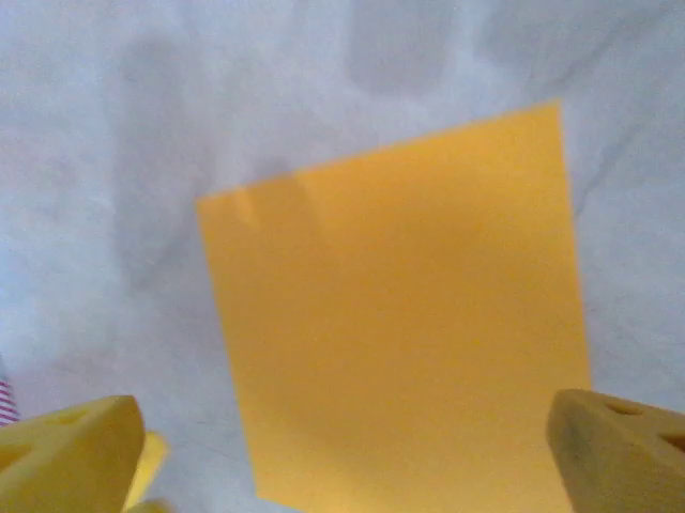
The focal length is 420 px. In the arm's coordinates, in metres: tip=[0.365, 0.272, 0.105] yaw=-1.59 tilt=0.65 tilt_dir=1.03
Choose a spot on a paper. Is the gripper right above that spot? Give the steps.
Paper: at (398, 296)
Going straight down, the gripper lands at: (469, 314)
Gap right in the picture ≈ -0.032 m
Gap up in the picture ≈ 0.003 m
Picture right, in the arm's axes = (cos(yaw), sin(yaw)) = (cos(-1.59), sin(-1.59)) = (-0.019, -1.000)
Picture up, in the arm's axes = (-sin(yaw), cos(yaw)) = (1.000, -0.019)
Move = gap right × picture right + gap up × picture up = -0.032 × (-0.019, -1.000) + 0.003 × (1.000, -0.019) = (0.004, 0.032) m
Target = tip + move = (0.365, 0.272) + (0.004, 0.032) = (0.369, 0.304) m
Distance to move = √(0.004² + 0.032²) = 0.032 m
Lined up (within 0.02 m)? 0.032 ≥ 0.02, so no
